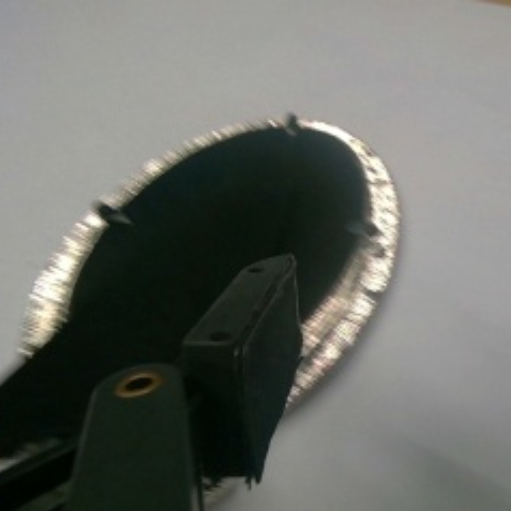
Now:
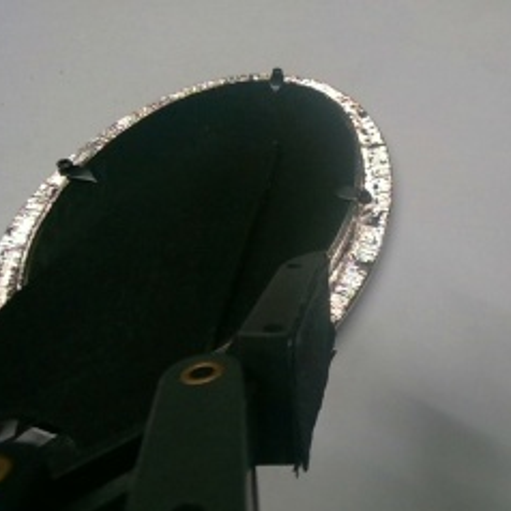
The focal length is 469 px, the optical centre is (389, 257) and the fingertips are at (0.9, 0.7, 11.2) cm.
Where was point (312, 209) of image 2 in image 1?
[323, 243]
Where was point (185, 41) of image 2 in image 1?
[207, 90]
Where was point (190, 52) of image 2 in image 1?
[211, 100]
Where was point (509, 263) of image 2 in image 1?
out of view
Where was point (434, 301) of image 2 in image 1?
[445, 328]
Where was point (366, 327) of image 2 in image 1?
[378, 354]
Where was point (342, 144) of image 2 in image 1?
[351, 182]
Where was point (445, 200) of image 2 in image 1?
[452, 233]
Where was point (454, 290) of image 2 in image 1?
[464, 317]
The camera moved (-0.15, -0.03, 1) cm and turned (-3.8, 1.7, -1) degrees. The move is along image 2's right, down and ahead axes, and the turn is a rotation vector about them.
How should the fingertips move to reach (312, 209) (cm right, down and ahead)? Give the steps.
Same point in image 1: (323, 243)
Lens distortion: small
Without the rotation = (323, 243) rotated by (3.8, -1.7, 1) degrees = (309, 210)
Shift in x = 309 − 312 = -3 px, too small to triangulate
Depth ≈ 18.0 cm
Right of the camera = (x − centre x) × depth ÷ focal length = (312 − 389) × 18.0 ÷ 469 = -3.0 cm
Down from the camera = (y − centre y) × depth ÷ focal length = (209 − 257) × 18.0 ÷ 469 = -1.8 cm
From the fingertips = (right, down, depth) − fingertips = (-3.0, -1.8, 18.0) − (0.9, 0.7, 11.2) = (-3.9, -2.5, 6.8) cm
Between the fingers? no
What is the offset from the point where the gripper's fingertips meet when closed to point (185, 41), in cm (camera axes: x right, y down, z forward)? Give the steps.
Same point in image 1: (207, 90)
Lens distortion: small
Without the rotation = (207, 90) rotated by (3.8, -1.7, 1) degrees = (189, 48)
Shift in y = 48 − 41 = 7 px, too small to triangulate
Depth ≈ 25.6 cm
Right of the camera ≈ -11.3 cm
Down from the camera ≈ -11.9 cm
From the fingertips = (right, down, depth) − fingertips = (-11.3, -11.9, 25.6) − (0.9, 0.7, 11.2) = (-12.2, -12.6, 14.4) cm
Between the fingers? no
